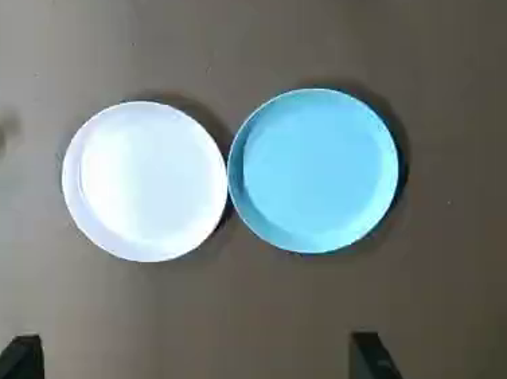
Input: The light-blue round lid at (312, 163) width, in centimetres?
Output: 18.4cm.
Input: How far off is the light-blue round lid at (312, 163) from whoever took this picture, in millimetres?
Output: 574mm.
